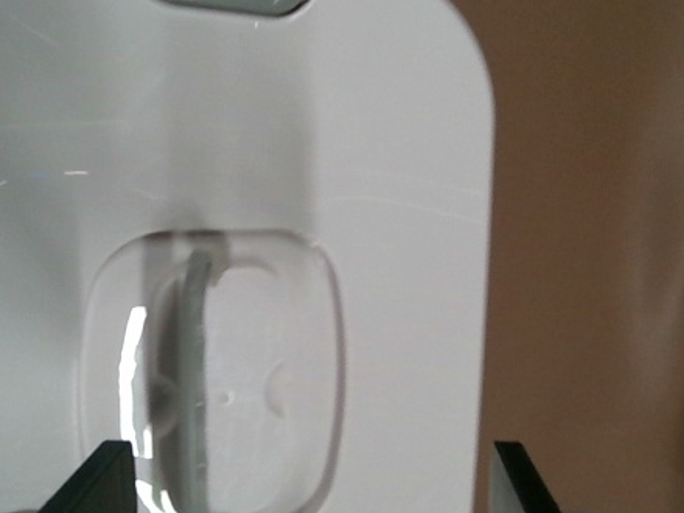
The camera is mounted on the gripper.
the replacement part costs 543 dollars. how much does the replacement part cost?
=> the replacement part costs 543 dollars.
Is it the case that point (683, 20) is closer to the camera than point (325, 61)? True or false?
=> false
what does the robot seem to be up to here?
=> reaching toward a white plastic object
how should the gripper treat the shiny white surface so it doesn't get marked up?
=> touch gently, avoid scraping
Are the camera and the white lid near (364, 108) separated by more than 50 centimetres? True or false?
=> false
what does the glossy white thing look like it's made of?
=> it looks like it's made of smooth, shiny plastic.
